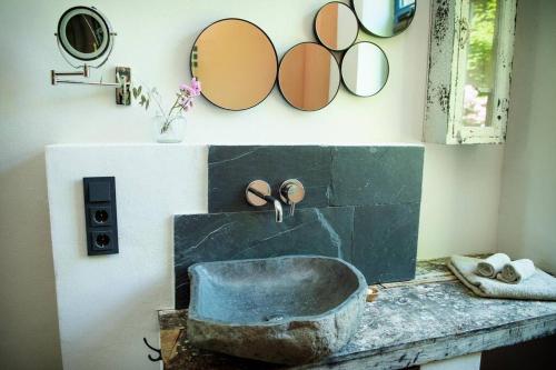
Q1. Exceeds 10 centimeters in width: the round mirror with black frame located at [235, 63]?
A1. yep

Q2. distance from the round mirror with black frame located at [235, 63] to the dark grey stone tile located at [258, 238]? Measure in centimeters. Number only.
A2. 52.3

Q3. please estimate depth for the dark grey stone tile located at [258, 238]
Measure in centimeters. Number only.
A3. 139.1

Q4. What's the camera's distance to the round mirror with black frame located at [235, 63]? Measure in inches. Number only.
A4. 55.5

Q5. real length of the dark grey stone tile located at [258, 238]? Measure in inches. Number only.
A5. 20.5

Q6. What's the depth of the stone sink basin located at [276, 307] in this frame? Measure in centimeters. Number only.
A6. 130.3

